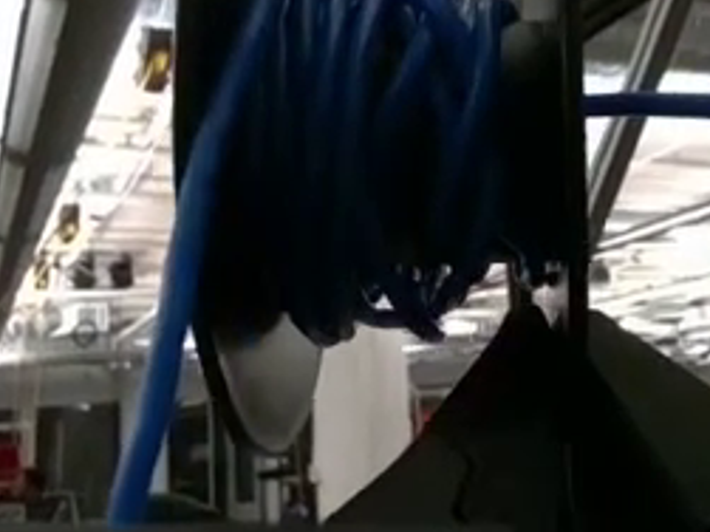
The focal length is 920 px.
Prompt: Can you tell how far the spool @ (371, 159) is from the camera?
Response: around 10.4 centimeters

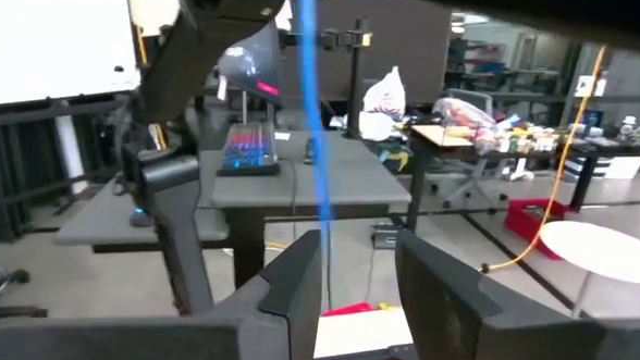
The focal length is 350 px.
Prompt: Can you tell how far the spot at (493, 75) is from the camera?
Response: around 361.5 centimeters

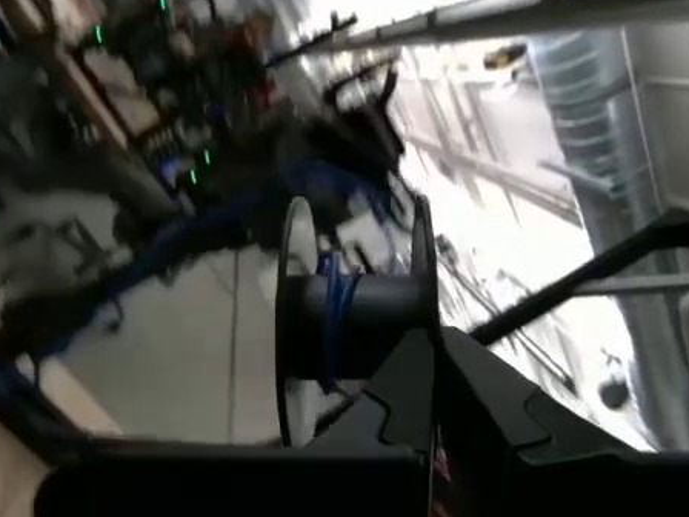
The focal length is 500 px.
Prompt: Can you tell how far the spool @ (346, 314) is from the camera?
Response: around 11.9 centimeters

